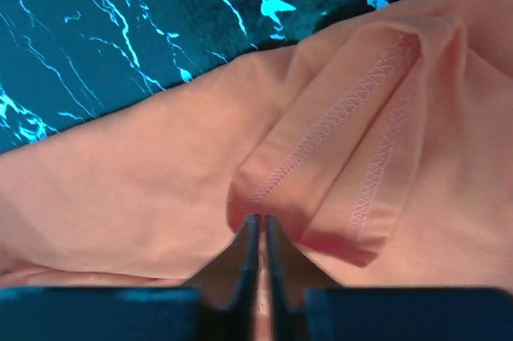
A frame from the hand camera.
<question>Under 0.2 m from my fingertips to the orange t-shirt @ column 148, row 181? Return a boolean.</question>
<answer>True</answer>
